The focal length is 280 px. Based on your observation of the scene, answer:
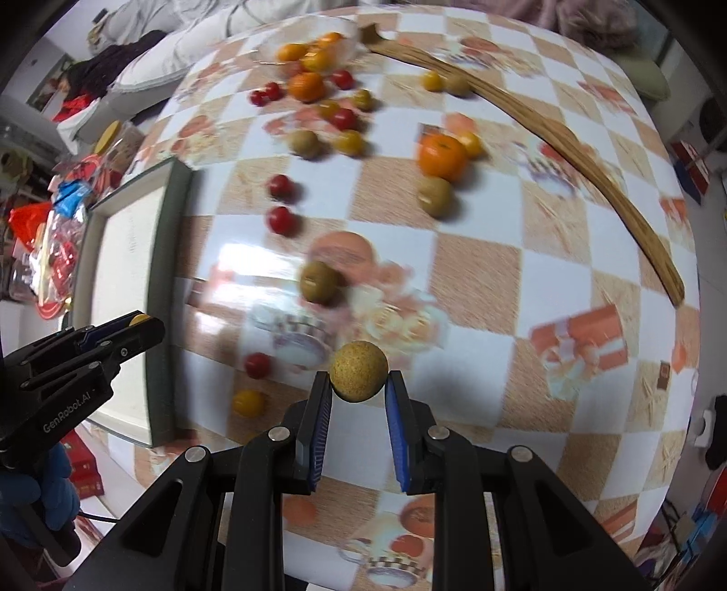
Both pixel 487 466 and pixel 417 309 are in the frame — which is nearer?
pixel 487 466

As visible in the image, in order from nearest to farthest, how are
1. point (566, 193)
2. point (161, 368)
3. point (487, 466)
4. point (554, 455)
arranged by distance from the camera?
point (487, 466) < point (554, 455) < point (566, 193) < point (161, 368)

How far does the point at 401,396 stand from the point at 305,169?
20.4cm

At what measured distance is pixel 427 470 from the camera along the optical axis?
0.064 metres

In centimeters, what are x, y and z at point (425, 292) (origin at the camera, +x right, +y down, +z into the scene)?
(4.6, -1.2, 18.5)

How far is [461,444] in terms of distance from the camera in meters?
0.066

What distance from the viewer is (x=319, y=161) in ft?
0.708

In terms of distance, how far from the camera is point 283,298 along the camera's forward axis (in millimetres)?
204

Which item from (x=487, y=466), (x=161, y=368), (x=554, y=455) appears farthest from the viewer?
(x=161, y=368)

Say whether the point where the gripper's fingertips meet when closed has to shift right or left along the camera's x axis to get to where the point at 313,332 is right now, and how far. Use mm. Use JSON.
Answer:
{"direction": "left", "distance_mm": 32}

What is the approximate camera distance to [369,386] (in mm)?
109

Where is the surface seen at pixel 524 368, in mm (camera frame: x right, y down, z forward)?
(115, 40, 164)

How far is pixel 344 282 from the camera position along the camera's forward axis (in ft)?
0.645

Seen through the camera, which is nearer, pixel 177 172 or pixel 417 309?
pixel 417 309

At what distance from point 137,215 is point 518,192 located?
410mm

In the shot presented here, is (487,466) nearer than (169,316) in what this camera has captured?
Yes

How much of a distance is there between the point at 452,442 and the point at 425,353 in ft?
0.373

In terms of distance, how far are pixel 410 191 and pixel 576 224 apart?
0.143m

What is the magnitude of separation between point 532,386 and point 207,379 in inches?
9.96

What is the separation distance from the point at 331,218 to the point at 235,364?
5.38 inches

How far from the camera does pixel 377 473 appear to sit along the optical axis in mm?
173

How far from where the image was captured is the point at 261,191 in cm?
22.3

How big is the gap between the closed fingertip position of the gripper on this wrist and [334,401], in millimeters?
66

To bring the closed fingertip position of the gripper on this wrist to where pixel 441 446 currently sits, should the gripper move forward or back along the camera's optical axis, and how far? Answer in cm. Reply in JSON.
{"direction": "back", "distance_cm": 6.2}

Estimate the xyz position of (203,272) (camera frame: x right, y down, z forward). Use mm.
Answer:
(-138, -34, 224)

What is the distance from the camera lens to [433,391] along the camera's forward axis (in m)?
0.175

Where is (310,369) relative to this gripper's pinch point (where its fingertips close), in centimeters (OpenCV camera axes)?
(-3.4, 0.5, 6.4)
